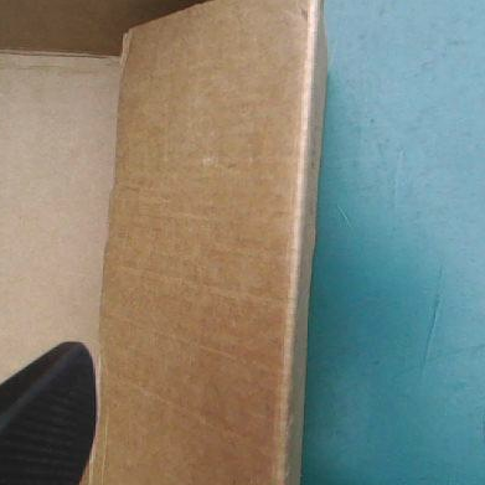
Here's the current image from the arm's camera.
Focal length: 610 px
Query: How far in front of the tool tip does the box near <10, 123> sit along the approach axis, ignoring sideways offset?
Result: 17.6 cm.
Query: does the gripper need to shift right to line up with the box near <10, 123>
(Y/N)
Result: N.
